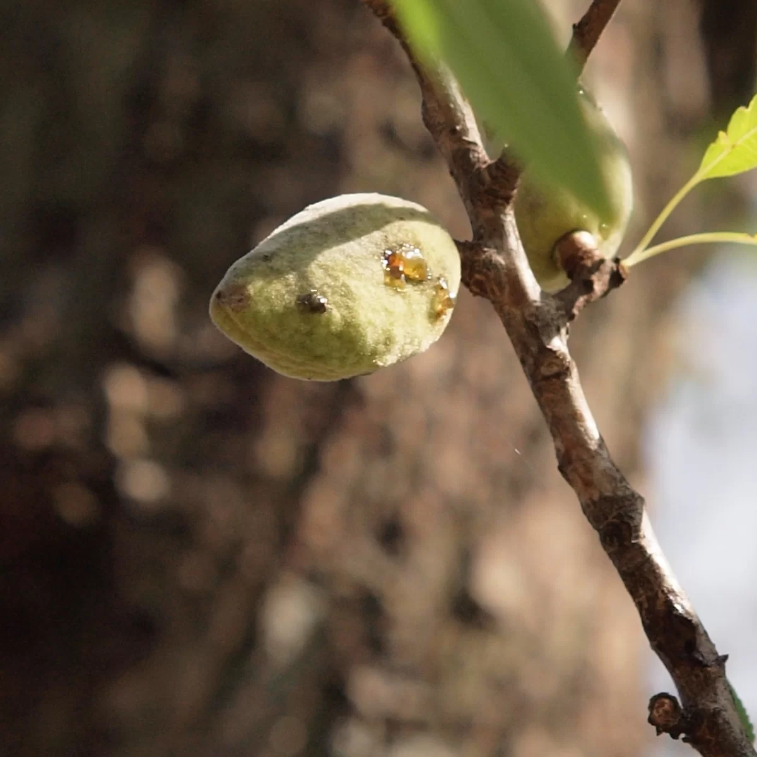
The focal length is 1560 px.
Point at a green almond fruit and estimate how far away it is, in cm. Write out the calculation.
Pixel: (341, 289)
Endpoints: (216, 325), (457, 255)
Size in the image = √((457 - 216)² + (325 - 255)²) = 251 px
Actual size ≈ 3.5 cm
Distance = focal length · actual size / size in the image = 1560 · 3.5 / 251 = 21.8 cm
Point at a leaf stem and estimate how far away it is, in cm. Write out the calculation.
Pixel: (662, 220)
Endpoints: (627, 265), (699, 171)
Size in the image = √((699 - 627)² + (265 - 171)²) = 118 px
Actual size ≈ 2.0 cm
Distance = focal length · actual size / size in the image = 1560 · 2.0 / 118 = 26.4 cm
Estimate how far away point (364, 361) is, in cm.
21.6
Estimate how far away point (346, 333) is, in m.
0.21
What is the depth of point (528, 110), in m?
0.16
